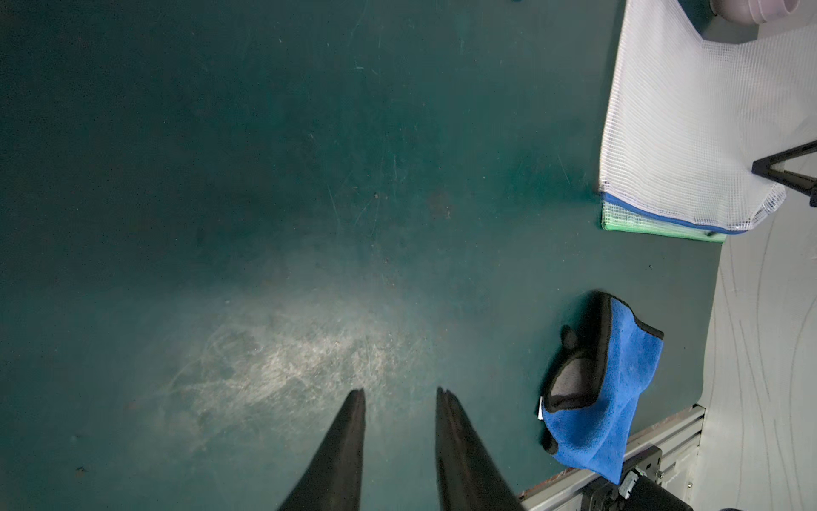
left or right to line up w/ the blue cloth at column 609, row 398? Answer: Right for the blue cloth at column 609, row 398.
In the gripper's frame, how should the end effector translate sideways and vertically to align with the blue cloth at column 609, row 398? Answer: You'd move 7.8 inches to the right and 6.2 inches down.
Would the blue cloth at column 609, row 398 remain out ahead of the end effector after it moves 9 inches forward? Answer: no
